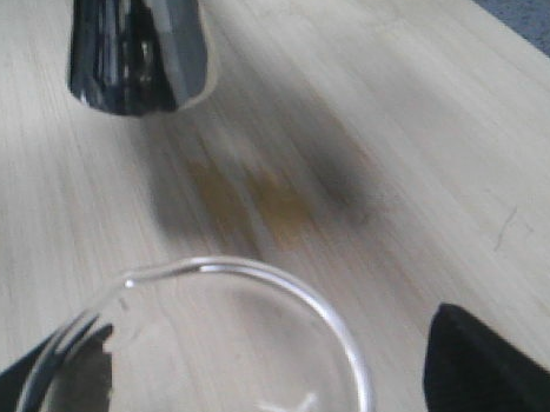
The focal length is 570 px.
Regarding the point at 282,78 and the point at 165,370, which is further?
the point at 282,78

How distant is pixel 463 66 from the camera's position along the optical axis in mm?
238

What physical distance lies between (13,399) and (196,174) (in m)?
0.129

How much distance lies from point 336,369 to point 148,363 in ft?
0.159

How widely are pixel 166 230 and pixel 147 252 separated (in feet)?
0.034

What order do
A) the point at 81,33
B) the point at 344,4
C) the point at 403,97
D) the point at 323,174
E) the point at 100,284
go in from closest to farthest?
the point at 81,33 < the point at 100,284 < the point at 323,174 < the point at 403,97 < the point at 344,4

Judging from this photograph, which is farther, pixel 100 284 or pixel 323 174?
pixel 323 174

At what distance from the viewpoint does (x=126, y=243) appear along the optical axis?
183 millimetres

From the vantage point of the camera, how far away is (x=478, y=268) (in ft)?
0.558

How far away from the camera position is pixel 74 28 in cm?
14.6

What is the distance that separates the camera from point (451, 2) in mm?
268

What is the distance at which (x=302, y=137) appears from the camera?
21.4cm

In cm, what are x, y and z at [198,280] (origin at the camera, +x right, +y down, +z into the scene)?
(-2.2, 2.2, 16.8)

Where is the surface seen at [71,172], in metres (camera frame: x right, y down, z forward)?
(-0.073, -0.012, 0.206)

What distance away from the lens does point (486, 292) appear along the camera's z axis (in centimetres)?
16.4

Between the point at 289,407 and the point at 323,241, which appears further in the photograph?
the point at 323,241

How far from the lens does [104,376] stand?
0.363 feet

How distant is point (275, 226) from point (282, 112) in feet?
0.189

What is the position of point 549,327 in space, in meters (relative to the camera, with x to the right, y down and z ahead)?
(0.073, 0.032, 0.156)

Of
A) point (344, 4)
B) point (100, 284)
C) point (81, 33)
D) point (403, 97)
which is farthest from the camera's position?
point (344, 4)

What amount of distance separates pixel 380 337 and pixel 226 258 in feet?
0.170

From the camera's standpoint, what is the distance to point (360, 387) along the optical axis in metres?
0.146

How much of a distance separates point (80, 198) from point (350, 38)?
13.5 cm
